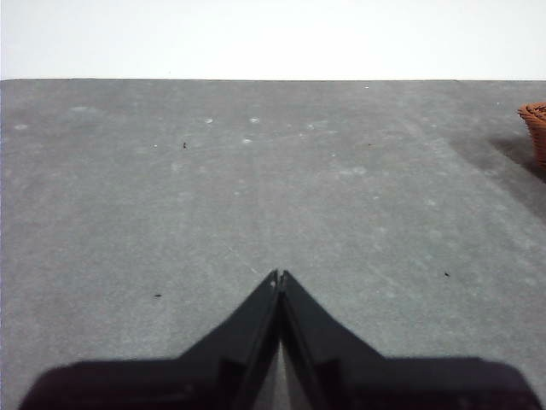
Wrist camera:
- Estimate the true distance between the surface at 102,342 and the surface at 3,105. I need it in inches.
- About 18.8in, straight-line.
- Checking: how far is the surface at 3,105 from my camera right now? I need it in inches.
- Approximately 21.6in.
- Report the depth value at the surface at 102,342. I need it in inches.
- Roughly 9.4in from the viewpoint.
